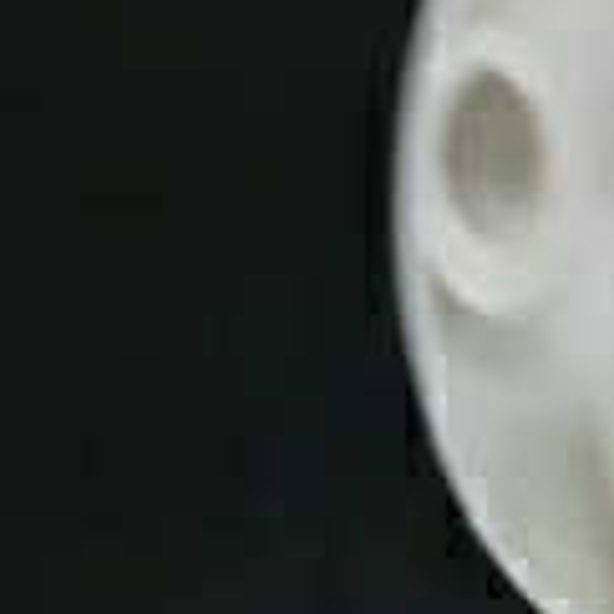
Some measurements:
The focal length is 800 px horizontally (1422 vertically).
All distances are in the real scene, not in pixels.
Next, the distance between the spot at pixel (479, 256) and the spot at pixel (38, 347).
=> 12 cm
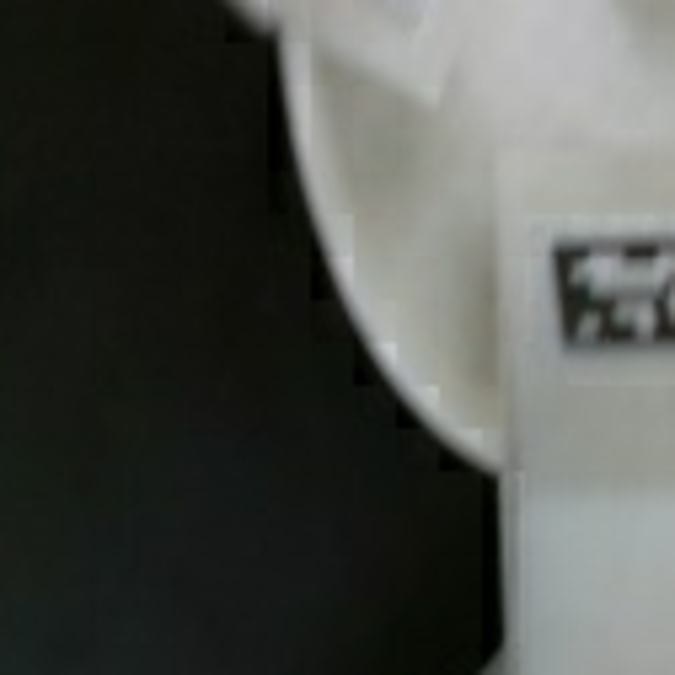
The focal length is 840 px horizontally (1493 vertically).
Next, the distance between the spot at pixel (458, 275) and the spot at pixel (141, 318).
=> 7 cm
